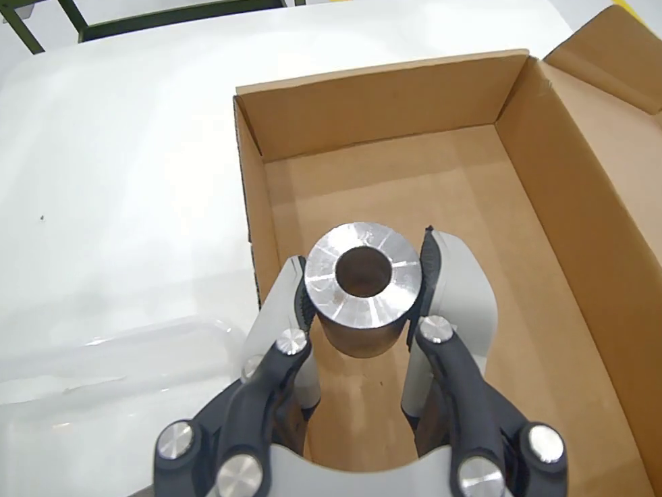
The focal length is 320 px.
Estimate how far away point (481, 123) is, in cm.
27.5
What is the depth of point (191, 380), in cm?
19.6
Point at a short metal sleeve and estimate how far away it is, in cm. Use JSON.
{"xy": [395, 283], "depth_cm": 10.7}
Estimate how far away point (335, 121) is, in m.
0.235
